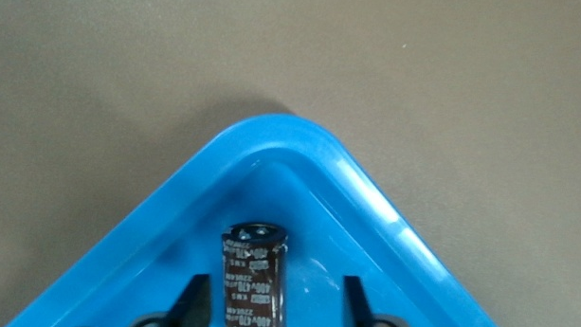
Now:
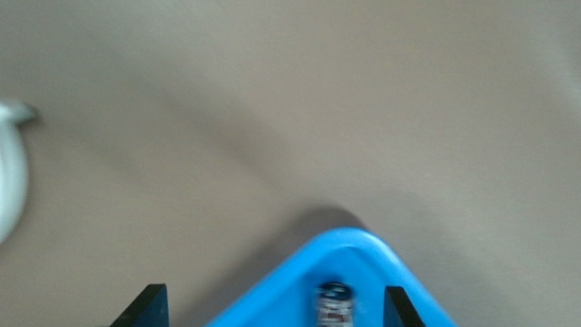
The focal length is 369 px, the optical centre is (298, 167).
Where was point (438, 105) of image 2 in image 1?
out of view
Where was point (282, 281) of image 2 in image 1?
[155, 209]
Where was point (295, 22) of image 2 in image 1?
out of view
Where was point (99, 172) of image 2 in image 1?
out of view
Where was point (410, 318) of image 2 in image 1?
on the gripper
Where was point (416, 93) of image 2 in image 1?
out of view
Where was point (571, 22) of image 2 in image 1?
out of view
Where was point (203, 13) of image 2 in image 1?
out of view
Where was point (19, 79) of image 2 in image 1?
out of view
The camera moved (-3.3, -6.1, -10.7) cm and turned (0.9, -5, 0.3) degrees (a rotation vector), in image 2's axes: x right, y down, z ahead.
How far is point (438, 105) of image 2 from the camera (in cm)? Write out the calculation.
Same point in image 1: out of view, so can't triangulate
Depth ≈ 27.3 cm
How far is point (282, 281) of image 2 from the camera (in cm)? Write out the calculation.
Same point in image 1: (155, 209)
Lens distortion: small
Corrected for the turn = (155, 209) rotated by (-0.9, 5, -0.3) degrees = (191, 214)
Shift in x = 191 - 282 = -91 px
Pixels from centre = 191 - 298 = -107 px
Depth = (focal length · move right - pixels from centre · move ahead) / shift = (369 · (-3.3) - (-107) · (-10.7)) / (-91) = (-1217.7 - 1144.9) / (-91) = -2362.6 / (-91) = 26.0 cm
